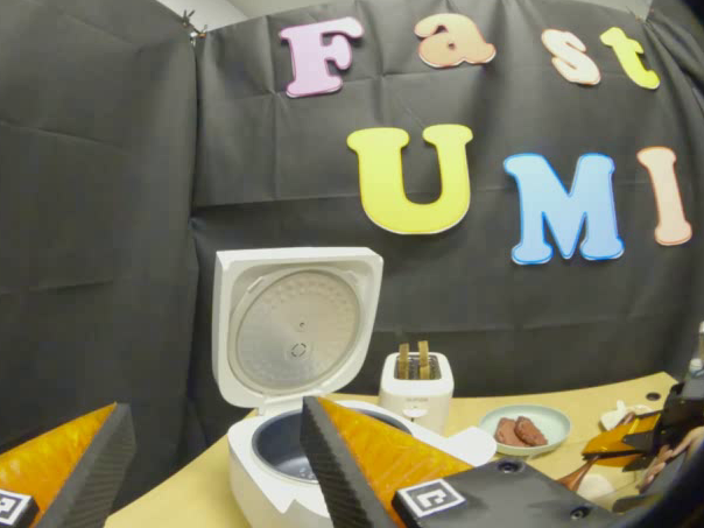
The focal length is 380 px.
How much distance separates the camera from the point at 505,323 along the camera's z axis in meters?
0.945

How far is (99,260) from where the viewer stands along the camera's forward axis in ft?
2.537

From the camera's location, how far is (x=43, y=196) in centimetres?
59.9

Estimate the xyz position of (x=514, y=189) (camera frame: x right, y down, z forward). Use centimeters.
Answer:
(46.7, -21.1, 94.7)

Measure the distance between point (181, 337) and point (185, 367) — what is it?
12.6 centimetres

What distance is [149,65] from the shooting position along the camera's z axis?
95.9cm

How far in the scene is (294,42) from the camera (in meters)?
1.127

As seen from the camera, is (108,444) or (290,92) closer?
(108,444)

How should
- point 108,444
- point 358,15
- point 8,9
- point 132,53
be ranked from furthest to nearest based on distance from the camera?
1. point 358,15
2. point 132,53
3. point 8,9
4. point 108,444

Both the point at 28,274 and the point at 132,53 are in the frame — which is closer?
the point at 28,274

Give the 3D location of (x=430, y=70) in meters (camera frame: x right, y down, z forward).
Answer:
(0.300, -0.642, 1.000)

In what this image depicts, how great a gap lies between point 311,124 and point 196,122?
476mm

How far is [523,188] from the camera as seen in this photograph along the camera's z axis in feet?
3.065

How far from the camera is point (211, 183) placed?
3.785 ft

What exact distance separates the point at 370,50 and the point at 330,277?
3.169 ft

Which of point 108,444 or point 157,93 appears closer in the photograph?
point 108,444

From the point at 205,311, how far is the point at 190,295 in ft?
0.278

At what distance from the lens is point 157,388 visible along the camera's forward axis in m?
0.961

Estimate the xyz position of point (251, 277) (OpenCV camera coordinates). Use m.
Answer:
(-0.129, 0.021, 0.467)

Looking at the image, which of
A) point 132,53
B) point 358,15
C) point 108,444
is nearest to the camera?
point 108,444

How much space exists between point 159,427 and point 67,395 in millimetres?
382

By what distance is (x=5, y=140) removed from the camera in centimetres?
47.6

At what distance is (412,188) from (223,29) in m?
1.115
